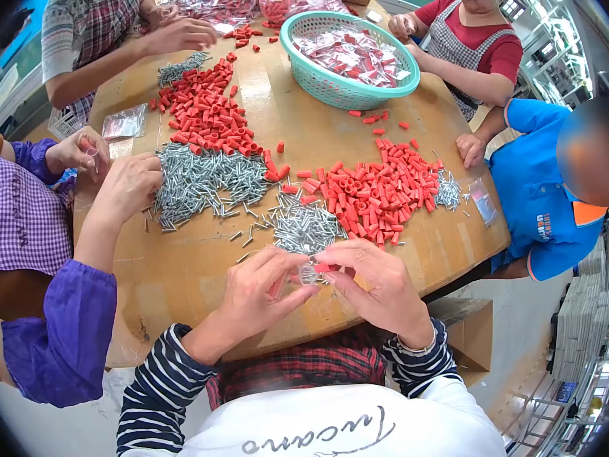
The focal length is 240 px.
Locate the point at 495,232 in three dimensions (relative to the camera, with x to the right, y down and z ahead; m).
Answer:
(0.470, 0.010, 0.435)

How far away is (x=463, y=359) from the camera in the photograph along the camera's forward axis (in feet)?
2.785

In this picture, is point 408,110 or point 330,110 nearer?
point 330,110

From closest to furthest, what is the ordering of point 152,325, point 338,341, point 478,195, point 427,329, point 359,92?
point 427,329 < point 152,325 < point 359,92 < point 338,341 < point 478,195

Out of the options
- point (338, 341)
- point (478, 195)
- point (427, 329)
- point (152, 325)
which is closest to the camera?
point (427, 329)

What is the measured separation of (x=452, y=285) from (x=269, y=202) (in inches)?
25.63

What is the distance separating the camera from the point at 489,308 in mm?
702

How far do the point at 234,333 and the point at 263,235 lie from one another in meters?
0.148

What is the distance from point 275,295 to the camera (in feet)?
0.820

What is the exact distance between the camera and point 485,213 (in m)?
0.436

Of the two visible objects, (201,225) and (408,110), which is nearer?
(201,225)

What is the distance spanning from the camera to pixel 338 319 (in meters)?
0.328

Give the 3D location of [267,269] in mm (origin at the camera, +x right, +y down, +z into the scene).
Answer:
(-38, 42, 237)

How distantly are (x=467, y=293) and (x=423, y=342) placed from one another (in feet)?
5.044

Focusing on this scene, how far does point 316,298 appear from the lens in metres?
0.328

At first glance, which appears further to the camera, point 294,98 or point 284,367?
point 294,98

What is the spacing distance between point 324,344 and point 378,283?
0.677 ft

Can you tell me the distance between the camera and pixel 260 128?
1.217ft

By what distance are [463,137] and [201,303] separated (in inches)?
25.08

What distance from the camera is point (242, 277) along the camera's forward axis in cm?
23.3

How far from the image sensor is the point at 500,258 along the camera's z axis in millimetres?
529

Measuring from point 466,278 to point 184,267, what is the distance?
2.642ft

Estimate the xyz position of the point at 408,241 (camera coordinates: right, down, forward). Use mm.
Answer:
(182, 23, 382)
